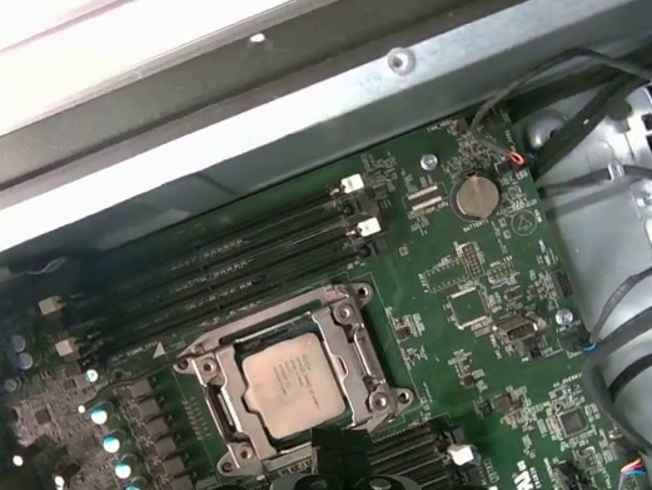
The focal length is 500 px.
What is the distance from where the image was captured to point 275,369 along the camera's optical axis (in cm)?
23.5

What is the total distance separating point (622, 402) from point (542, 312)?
0.075 meters

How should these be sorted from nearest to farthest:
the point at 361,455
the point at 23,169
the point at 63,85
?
the point at 23,169 < the point at 361,455 < the point at 63,85

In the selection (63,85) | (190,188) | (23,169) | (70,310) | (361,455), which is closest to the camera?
(23,169)

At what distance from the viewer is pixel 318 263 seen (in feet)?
0.786

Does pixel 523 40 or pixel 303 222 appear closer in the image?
pixel 523 40

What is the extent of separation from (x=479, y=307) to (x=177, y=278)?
15.0cm

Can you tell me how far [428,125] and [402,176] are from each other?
2.6 cm

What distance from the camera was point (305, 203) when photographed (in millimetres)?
239

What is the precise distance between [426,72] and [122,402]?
22.0 cm

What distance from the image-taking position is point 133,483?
235 millimetres

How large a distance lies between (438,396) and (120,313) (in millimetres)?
163

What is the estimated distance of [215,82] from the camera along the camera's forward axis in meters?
0.088

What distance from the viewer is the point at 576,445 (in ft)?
0.823

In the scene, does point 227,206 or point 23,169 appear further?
point 227,206

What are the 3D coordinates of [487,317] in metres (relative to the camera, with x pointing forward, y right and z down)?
(0.247, 0.080, 0.036)

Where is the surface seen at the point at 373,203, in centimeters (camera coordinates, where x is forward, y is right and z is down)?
(23.9, 2.3, -2.0)

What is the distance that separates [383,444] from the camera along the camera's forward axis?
24.3 cm

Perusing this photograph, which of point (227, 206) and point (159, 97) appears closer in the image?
point (159, 97)

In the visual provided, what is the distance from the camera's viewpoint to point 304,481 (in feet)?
0.363

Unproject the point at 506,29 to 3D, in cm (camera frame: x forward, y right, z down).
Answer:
(9.2, 3.3, -3.9)

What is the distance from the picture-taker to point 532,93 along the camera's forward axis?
0.259 m

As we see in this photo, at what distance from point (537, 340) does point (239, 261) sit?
15.2 centimetres
